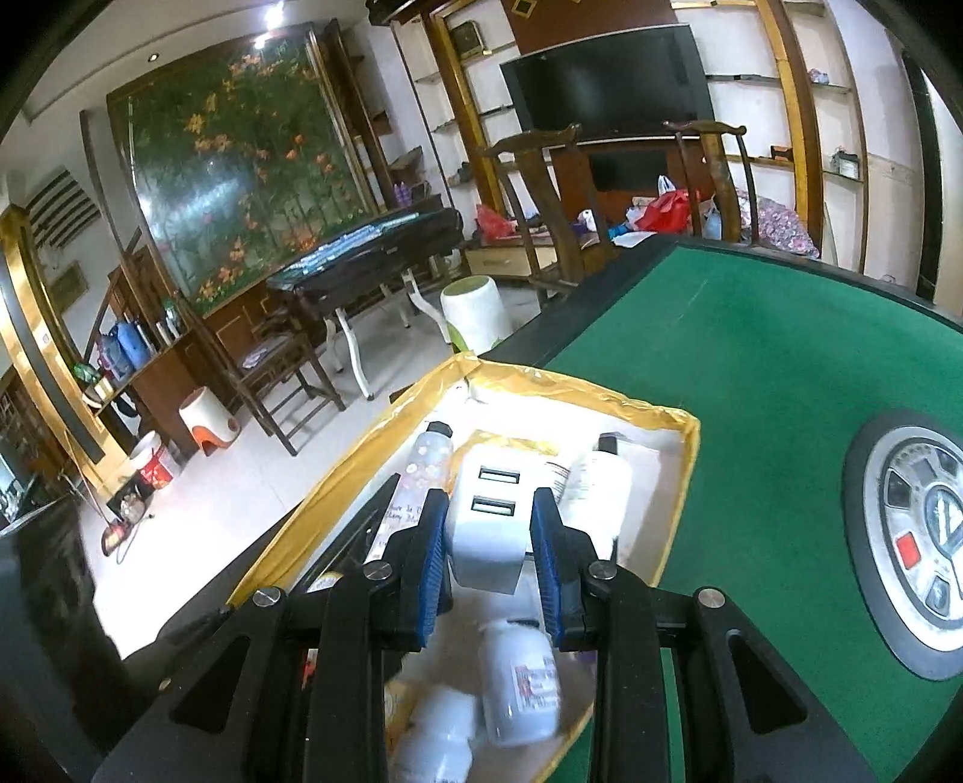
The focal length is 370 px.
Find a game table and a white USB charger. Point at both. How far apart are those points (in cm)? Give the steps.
Game table: at (783, 386), depth ≈ 22.8 cm
White USB charger: at (488, 524), depth ≈ 9.4 cm
Gap across the image ≈ 24.7 cm
Depth gap = 22.8 - 9.4 = 13.4 cm
Straight-line distance = √(gap across the image² + depth gap²) = √(24.7² + 13.4²) = 28.1 cm
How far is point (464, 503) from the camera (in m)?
0.099
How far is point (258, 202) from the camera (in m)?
1.968
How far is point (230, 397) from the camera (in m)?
2.112
